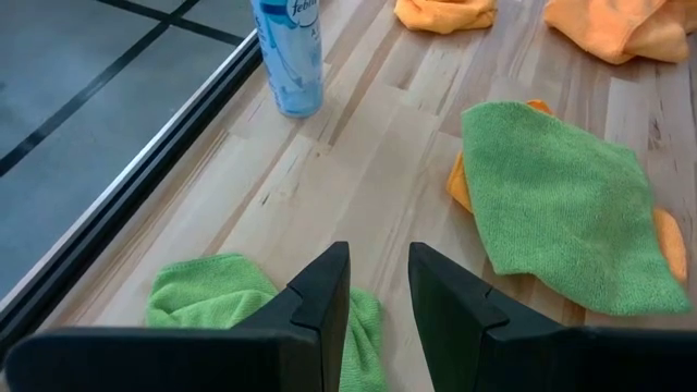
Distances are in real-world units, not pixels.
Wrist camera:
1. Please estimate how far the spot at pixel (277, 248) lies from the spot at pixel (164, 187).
Approx. 13.7 centimeters
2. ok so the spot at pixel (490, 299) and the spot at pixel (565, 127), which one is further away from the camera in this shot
The spot at pixel (565, 127)
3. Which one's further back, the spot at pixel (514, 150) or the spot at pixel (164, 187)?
The spot at pixel (164, 187)
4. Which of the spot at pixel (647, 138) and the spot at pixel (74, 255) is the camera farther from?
The spot at pixel (647, 138)
